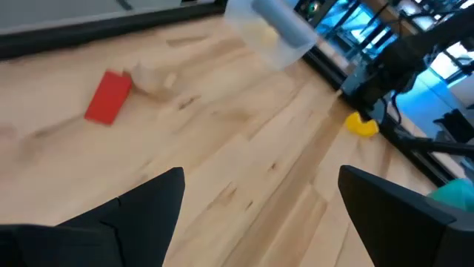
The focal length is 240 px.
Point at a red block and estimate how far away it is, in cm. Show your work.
Location: (112, 91)
Edges: (97, 121), (120, 76)
Apparent span = sqrt((120 - 97)**2 + (121 - 76)**2) = 51 px
Real span ~ 6.0 cm
Depth = focal length * real span / apparent span = 240 * 6.0 / 51 = 28.2 cm
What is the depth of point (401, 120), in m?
0.599
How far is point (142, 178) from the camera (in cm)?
26.5
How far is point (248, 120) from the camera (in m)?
0.388
